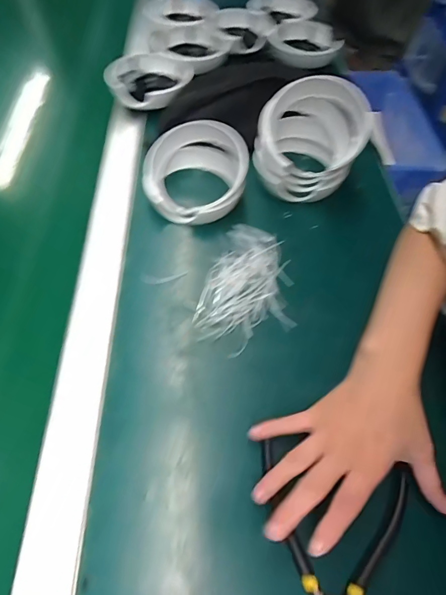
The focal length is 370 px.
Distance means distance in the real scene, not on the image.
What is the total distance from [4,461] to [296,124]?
3.205 feet

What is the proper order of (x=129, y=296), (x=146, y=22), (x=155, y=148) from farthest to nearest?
(x=146, y=22) → (x=155, y=148) → (x=129, y=296)

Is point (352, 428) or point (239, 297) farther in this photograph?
point (239, 297)

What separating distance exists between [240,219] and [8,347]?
776mm

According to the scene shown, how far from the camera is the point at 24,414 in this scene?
0.94 metres

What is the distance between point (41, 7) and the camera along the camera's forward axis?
1.35 meters

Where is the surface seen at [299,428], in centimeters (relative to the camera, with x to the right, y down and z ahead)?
(6.2, 10.7, 29.8)

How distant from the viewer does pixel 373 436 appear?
27.2 centimetres

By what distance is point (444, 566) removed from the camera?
0.29 m

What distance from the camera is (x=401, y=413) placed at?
0.909 feet

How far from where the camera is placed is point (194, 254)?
0.42 meters

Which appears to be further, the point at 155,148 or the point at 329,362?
the point at 155,148

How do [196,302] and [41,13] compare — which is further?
[41,13]

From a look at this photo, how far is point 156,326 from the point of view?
36.1cm

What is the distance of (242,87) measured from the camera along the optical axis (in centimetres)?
48.7

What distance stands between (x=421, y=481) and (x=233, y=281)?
241 millimetres

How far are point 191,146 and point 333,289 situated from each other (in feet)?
0.85

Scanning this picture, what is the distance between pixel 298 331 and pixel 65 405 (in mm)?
230

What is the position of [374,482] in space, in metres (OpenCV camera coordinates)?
(0.108, 0.132, 0.260)

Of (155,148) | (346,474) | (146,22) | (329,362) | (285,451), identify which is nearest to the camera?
(346,474)

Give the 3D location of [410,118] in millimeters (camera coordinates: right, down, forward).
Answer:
(521, -497, 1014)

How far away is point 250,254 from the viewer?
41.2cm

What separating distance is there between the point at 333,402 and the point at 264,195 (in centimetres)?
28.0
